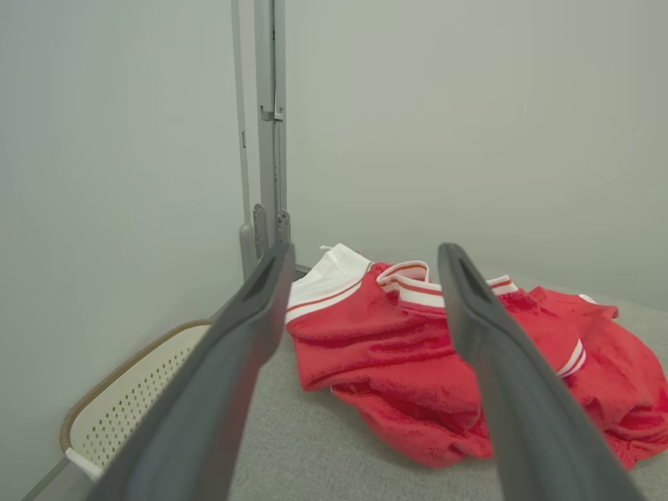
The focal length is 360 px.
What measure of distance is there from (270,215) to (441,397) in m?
0.831

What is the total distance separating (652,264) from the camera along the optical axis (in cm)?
66.8

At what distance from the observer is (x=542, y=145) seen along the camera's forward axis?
66.8cm

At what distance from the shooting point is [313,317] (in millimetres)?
349

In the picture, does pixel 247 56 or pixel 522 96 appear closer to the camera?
pixel 522 96

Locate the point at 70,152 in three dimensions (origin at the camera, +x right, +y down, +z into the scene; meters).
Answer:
(-0.337, -0.125, 0.465)

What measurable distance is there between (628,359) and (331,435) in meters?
0.244

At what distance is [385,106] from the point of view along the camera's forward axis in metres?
0.766

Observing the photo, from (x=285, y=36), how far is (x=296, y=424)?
0.798 meters

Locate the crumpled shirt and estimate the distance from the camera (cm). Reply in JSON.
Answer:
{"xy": [383, 350], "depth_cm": 27.4}

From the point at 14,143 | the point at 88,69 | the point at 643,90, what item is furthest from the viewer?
the point at 643,90

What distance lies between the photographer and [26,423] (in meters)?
0.494

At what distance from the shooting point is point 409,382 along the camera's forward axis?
0.254 metres

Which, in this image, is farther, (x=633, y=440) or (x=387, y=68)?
(x=387, y=68)

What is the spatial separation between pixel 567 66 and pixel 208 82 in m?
0.649

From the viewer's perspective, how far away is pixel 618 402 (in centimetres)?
24.1

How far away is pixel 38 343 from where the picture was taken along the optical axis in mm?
484

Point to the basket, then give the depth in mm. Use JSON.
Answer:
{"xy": [125, 403], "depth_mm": 616}

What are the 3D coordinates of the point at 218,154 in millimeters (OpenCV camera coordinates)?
(-235, -197, 739)
